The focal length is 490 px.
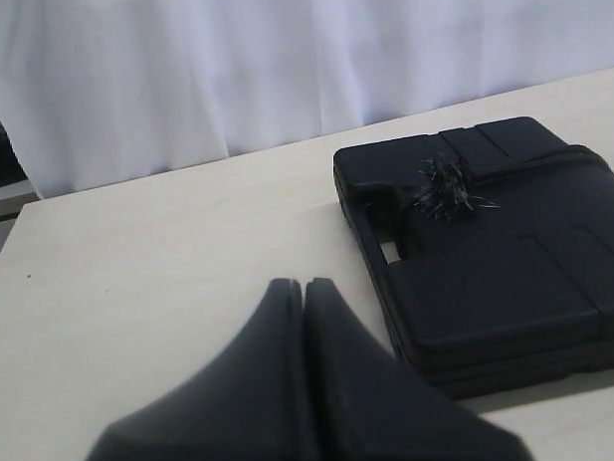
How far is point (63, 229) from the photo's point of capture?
1.888 feet

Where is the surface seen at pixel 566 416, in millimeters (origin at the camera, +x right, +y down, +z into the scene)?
(154, 110, 299)

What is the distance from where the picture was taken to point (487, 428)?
6.0 centimetres

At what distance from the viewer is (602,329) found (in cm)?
29.4

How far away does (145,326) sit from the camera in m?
0.418

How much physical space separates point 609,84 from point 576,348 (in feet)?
1.833

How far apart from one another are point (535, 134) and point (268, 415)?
0.472 m

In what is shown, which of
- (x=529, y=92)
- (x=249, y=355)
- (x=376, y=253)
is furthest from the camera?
(x=529, y=92)

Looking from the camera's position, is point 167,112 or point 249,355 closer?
point 249,355

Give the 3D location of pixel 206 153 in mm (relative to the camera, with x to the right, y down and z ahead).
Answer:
(-136, -104, 660)

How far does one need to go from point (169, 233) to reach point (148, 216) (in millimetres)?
55

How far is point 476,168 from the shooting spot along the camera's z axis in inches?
16.43

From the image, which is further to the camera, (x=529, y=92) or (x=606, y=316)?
(x=529, y=92)

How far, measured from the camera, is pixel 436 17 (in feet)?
2.116

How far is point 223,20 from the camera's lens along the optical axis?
0.577 m

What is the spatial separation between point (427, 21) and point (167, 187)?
0.407 meters

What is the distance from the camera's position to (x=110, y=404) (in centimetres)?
35.5

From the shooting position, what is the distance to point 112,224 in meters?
0.568

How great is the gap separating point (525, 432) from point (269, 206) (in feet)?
1.118

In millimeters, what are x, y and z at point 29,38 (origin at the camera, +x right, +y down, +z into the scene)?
(-306, -212, 537)

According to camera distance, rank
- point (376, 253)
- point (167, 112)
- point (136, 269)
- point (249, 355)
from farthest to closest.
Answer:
1. point (167, 112)
2. point (136, 269)
3. point (376, 253)
4. point (249, 355)

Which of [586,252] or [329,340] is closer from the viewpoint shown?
[329,340]

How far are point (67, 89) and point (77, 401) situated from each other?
0.377 meters
